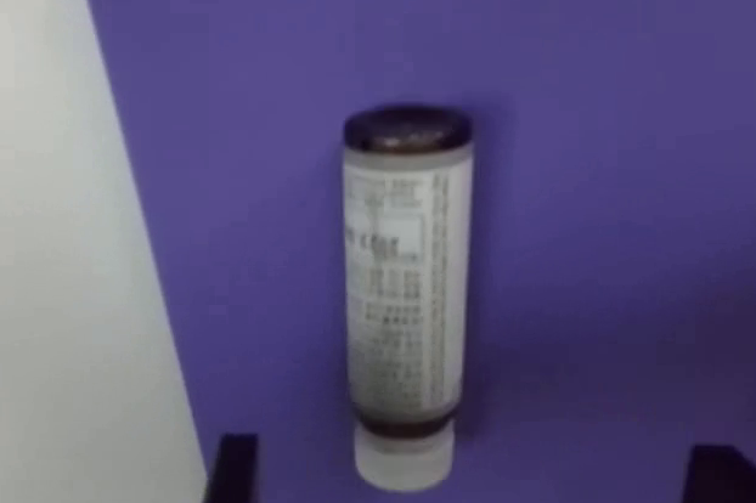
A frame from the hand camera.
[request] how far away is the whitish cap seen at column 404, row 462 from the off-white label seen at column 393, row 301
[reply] It comes to 3.9 cm.
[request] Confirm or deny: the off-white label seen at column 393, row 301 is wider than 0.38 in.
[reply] Yes
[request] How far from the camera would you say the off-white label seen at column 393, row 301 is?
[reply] Roughly 17.3 cm from the viewpoint.
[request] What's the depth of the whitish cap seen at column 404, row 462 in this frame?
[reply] The depth is 19.4 cm.
